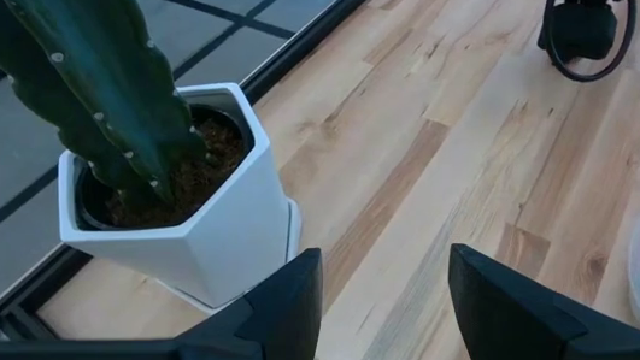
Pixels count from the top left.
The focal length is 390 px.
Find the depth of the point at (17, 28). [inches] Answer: Depth: 6.5 inches.
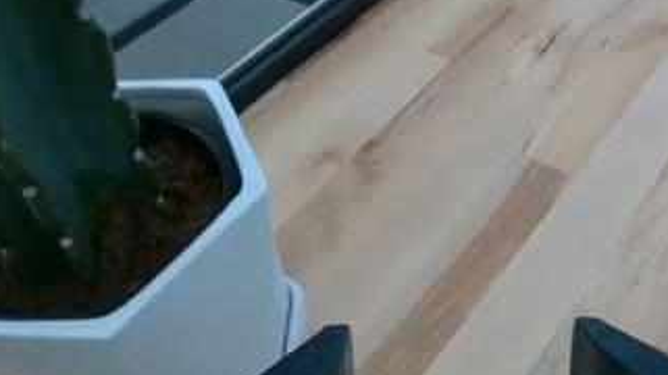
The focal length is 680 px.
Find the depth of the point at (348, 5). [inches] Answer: Depth: 22.3 inches.
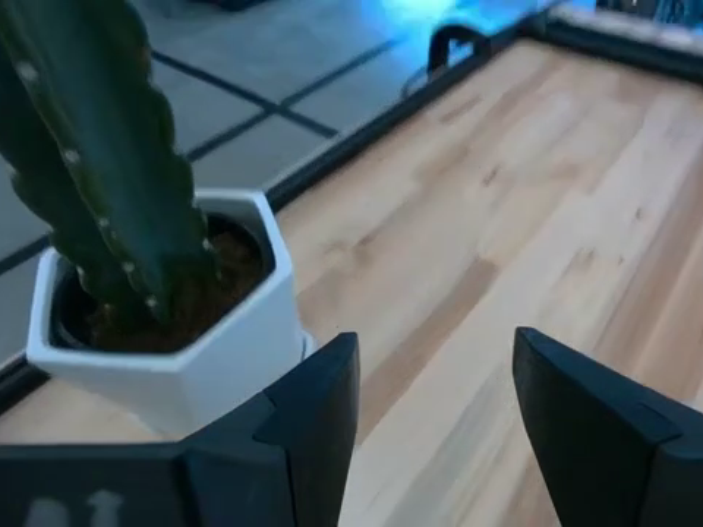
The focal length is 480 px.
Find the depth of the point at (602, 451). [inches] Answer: Depth: 2.6 inches.
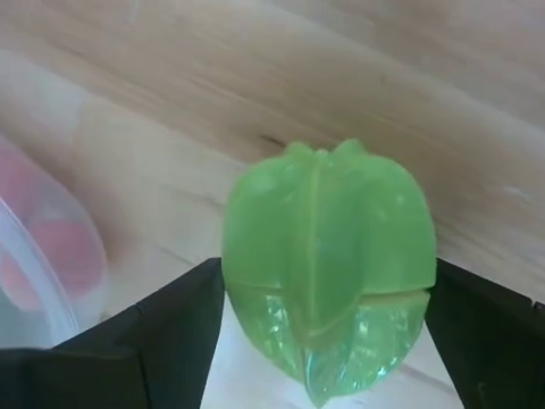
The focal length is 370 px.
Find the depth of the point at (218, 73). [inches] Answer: Depth: 4.1 inches.
